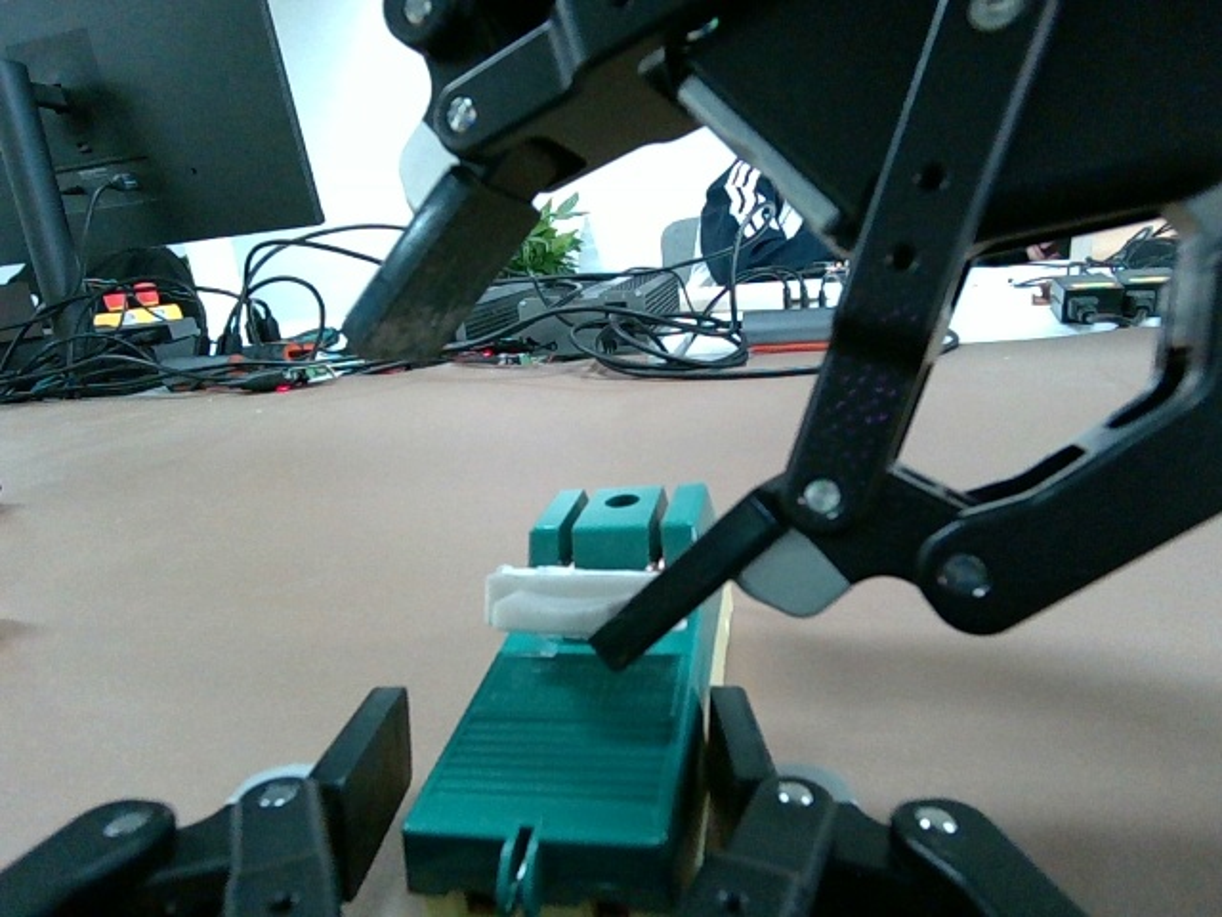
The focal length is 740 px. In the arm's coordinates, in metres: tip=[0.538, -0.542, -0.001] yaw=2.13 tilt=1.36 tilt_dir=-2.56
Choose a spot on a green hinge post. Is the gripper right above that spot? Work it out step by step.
Green hinge post: pixel (621, 526)
Going straight down, the gripper lands at: (570, 747)
Error right in the image ≈ 0.016 m
Error up in the image ≈ 0.020 m
Image right, in the arm's axes = (cos(yaw), sin(yaw)) = (cos(2.13), sin(2.13)) = (-0.531, 0.848)
Image up, in the arm's axes = (-sin(yaw), cos(yaw)) = (-0.848, -0.531)
Move = error right × image right + error up × image up = 0.016 × (-0.531, 0.848) + 0.020 × (-0.848, -0.531) = (-0.025, 0.003) m
Target = tip + move = (0.538, -0.542) + (-0.025, 0.003) = (0.513, -0.539) m
Length of the move = √((-0.025)² + 0.003²) = 0.025 m
Lined up (within 0.02 m)? 0.025 ≥ 0.02, so no
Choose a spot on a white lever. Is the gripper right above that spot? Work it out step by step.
White lever: pixel (554, 597)
Going straight down, the gripper lands at: (570, 747)
Error right in the image ≈ 0.003 m
Error up in the image ≈ -0.012 m, ignoring height (the point only appears above the landing spot because of the viewpoint)
Image right, in the arm's axes = (cos(yaw), sin(yaw)) = (cos(2.13), sin(2.13)) = (-0.531, 0.848)
Image up, in the arm's axes = (-sin(yaw), cos(yaw)) = (-0.848, -0.531)
Move = error right × image right + error up × image up = 0.003 × (-0.531, 0.848) + (-0.012) × (-0.848, -0.531) = (0.009, 0.009) m
Target = tip + move = (0.538, -0.542) + (0.009, 0.009) = (0.547, -0.533) m
Length of the move = √(0.009² + 0.009²) = 0.013 m
Lined up (within 0.02 m)? 0.013 < 0.02, so yes
